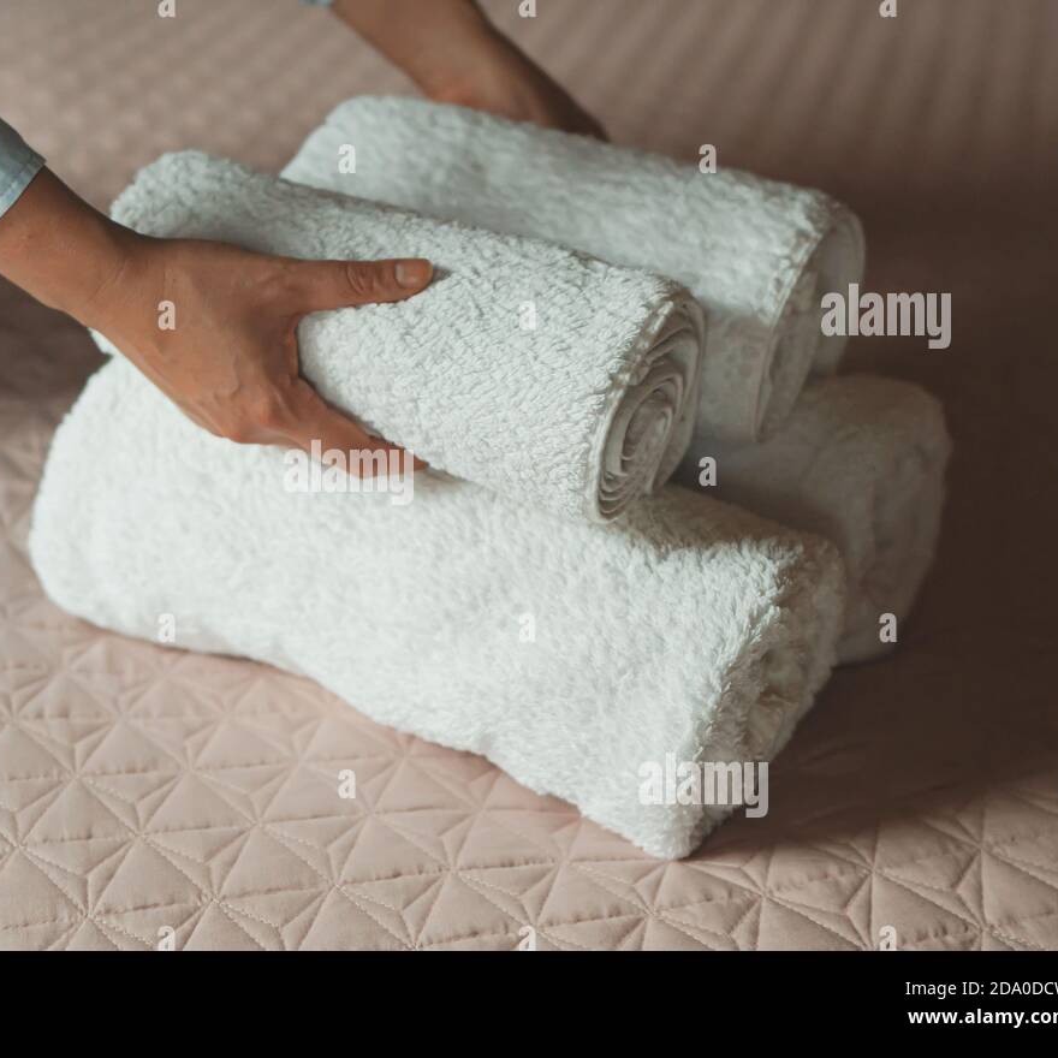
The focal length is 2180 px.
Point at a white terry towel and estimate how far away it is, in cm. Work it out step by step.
Location: (449, 602)
Edges: (36, 501), (812, 696)
Span in pixels = sqrt((812 - 36)^2 + (696 - 501)^2) = 800 px
Real span ≈ 33.0 cm
Distance = focal length * real span / span in pixels = 2180 * 33.0 / 800 = 89.9 cm
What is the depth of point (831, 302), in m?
0.935
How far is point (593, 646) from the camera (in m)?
0.869
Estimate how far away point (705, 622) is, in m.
0.848
